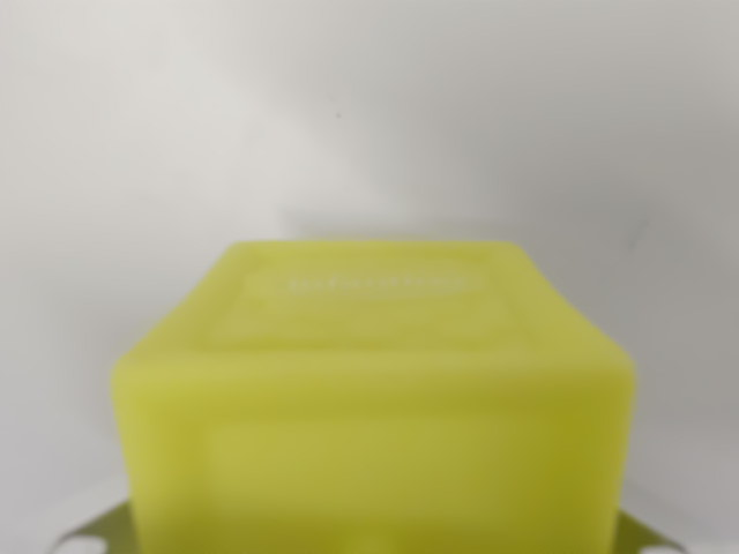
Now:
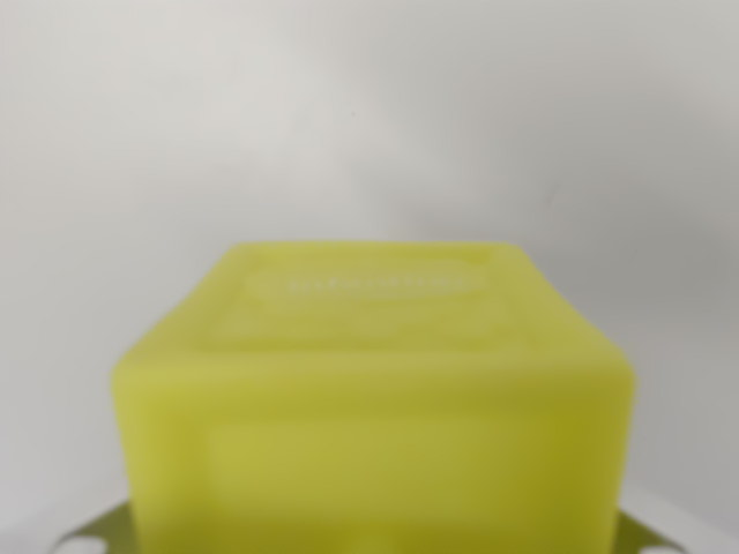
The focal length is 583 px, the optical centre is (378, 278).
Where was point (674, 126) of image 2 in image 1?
out of view
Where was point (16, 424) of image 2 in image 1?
out of view
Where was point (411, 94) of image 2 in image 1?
[429, 85]
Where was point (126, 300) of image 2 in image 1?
[12, 387]
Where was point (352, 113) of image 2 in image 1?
[339, 115]
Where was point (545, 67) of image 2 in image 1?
[634, 44]
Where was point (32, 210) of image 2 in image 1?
out of view
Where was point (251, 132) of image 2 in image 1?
[186, 143]
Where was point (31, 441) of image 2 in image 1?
out of view
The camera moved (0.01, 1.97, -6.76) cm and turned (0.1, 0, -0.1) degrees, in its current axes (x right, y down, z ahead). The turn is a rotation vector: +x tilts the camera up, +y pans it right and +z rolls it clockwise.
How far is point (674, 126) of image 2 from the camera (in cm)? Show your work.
Match in image 1: out of view, so can't triangulate
Depth ≈ 20.0 cm
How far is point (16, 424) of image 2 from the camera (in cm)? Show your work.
Match in image 1: out of view, so can't triangulate
Depth ≈ 23.2 cm
